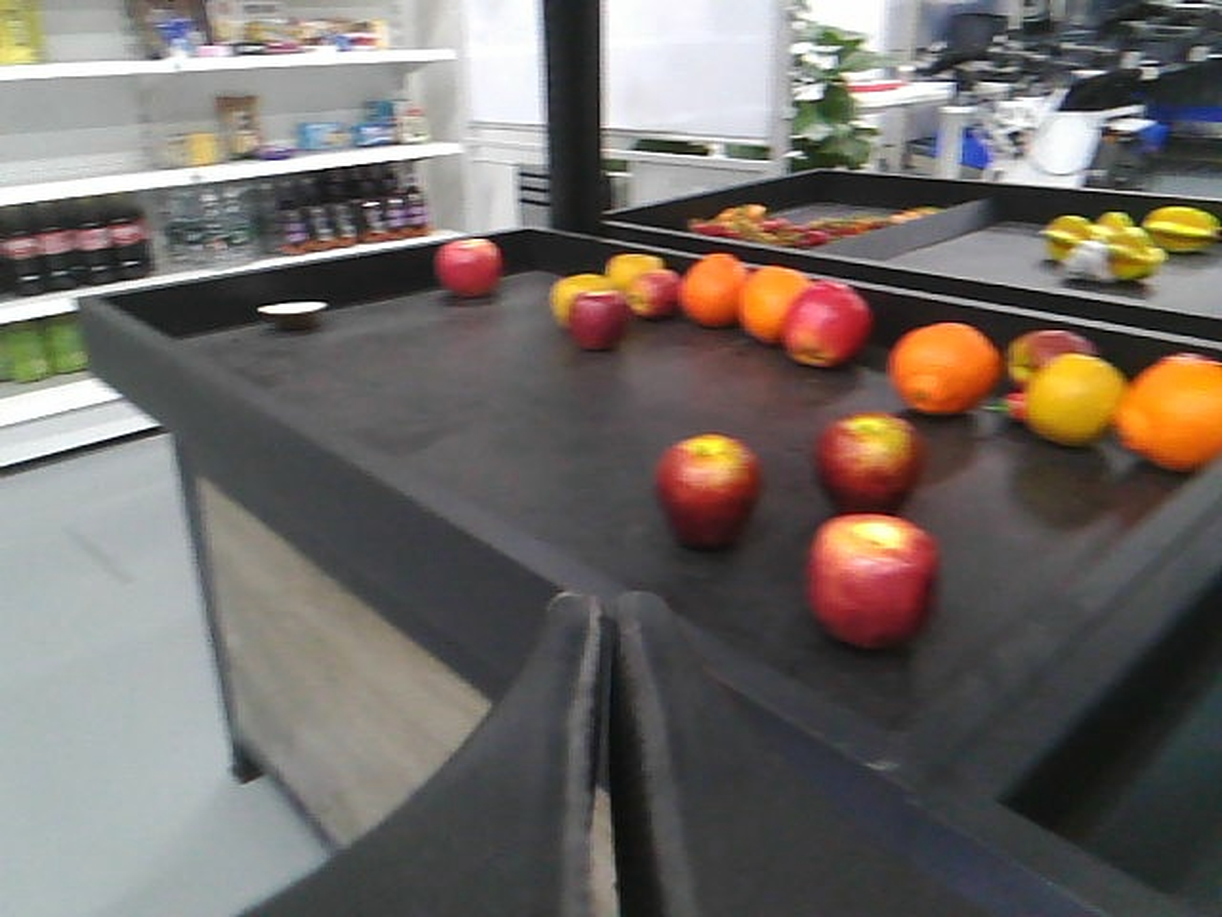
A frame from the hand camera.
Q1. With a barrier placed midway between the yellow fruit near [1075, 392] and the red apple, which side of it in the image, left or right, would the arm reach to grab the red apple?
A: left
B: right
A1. A

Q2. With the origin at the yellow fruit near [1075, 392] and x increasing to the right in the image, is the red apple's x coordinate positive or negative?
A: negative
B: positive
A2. A

